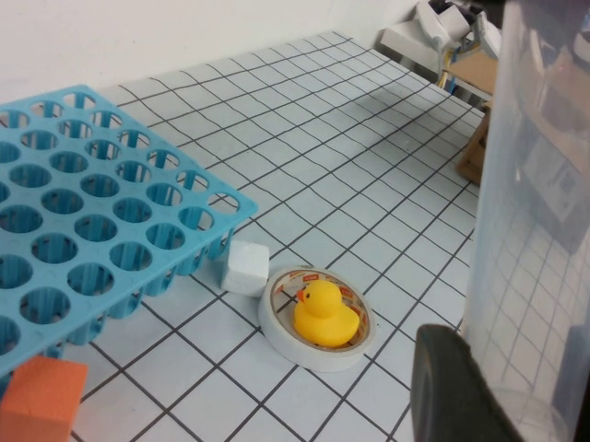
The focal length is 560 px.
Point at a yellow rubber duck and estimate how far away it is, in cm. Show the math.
Location: (324, 321)
Edges: (303, 289), (341, 344)
Apparent span = sqrt((341 - 303)^2 + (344 - 289)^2) = 67 px
Actual span: about 5.0 cm
Distance = focal length * actual span / apparent span = 560 * 5.0 / 67 = 41.8 cm
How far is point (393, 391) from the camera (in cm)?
41.9
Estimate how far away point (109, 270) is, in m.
0.357
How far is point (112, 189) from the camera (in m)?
0.432
